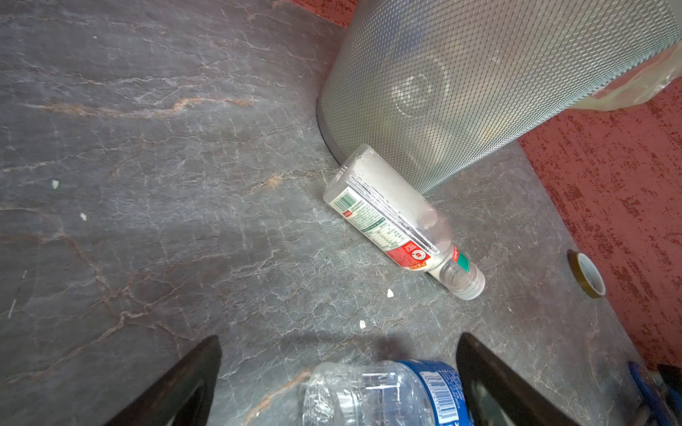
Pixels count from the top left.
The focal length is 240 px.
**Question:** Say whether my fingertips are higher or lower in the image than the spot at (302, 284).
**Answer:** lower

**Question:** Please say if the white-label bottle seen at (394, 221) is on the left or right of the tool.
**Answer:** right

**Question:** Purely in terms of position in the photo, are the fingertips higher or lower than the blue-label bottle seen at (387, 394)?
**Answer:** higher

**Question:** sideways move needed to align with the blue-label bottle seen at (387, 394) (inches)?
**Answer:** 1.5 in to the right

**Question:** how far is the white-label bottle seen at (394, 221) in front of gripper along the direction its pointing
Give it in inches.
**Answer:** about 5.5 in

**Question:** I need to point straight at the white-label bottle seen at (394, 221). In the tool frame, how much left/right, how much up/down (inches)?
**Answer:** 2.2 in to the right and 0.9 in down

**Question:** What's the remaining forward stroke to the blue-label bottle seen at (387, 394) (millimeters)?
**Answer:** about 39 mm

